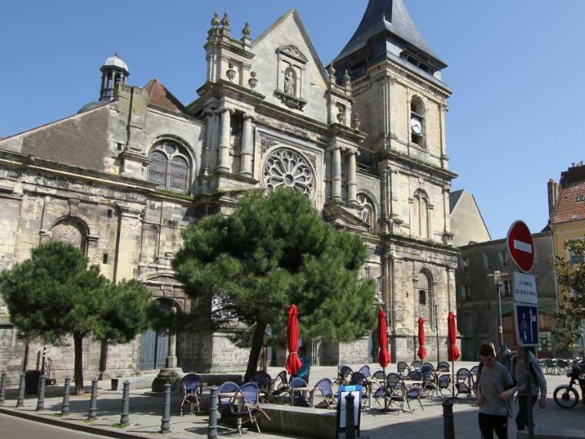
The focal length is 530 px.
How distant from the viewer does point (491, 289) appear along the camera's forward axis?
39.8 m

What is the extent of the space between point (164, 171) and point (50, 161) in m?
5.61

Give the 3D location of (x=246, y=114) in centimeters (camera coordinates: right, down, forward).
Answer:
(-245, -581, 2968)

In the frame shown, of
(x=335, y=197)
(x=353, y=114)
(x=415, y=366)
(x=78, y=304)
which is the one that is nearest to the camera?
(x=78, y=304)

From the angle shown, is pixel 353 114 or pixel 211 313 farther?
pixel 353 114

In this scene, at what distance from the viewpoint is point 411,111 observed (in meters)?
41.2

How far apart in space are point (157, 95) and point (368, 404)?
77.1 feet

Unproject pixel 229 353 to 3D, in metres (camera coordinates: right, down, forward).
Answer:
(-2.92, 6.36, 25.63)

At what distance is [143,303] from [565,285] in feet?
43.7

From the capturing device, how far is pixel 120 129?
26868 mm

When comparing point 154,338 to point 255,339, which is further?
point 154,338

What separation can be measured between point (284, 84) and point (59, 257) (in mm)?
18582

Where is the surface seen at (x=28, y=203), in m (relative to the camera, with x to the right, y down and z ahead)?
(-10.94, -0.68, 23.74)

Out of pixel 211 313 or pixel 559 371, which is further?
pixel 559 371

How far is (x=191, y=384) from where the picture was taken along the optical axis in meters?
14.0

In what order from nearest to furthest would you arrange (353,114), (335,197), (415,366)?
(415,366) < (335,197) < (353,114)

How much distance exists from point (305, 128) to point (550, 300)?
810 inches

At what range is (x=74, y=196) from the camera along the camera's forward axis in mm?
24729

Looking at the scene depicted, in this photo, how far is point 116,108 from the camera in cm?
2697

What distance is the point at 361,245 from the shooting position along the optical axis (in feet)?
53.0

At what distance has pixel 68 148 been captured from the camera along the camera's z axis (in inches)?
994

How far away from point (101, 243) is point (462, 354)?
27.2m

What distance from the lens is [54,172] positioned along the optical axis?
2425 centimetres
